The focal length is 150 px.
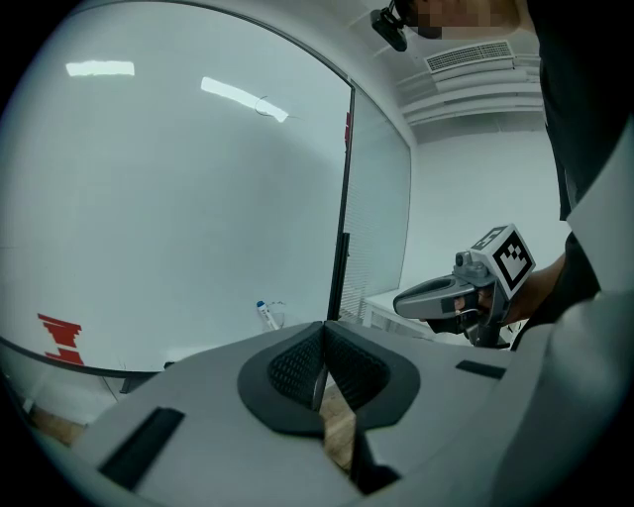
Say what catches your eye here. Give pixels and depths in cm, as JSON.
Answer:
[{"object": "small marker", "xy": [263, 313], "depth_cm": 30.0}]

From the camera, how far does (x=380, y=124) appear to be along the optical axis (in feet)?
3.451

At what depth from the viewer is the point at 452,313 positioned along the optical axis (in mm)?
135

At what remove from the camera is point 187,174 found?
18.3 centimetres

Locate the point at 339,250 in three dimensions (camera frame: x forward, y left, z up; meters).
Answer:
(0.426, -0.058, 0.003)

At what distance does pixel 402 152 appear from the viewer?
1349 mm

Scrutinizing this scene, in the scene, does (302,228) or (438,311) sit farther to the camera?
(302,228)

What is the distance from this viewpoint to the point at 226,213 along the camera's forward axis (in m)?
0.236

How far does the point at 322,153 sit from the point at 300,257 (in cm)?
27.9

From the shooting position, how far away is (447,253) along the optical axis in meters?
1.283

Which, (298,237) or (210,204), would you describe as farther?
(298,237)

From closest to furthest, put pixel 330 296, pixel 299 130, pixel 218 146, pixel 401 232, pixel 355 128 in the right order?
1. pixel 218 146
2. pixel 299 130
3. pixel 330 296
4. pixel 355 128
5. pixel 401 232

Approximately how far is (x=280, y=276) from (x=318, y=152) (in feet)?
1.068

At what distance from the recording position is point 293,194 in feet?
1.045

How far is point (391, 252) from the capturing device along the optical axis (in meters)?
1.327

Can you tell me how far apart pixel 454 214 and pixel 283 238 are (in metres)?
1.820

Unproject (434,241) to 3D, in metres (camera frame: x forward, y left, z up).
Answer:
(1.387, -1.249, 0.109)

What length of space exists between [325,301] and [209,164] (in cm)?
42.1
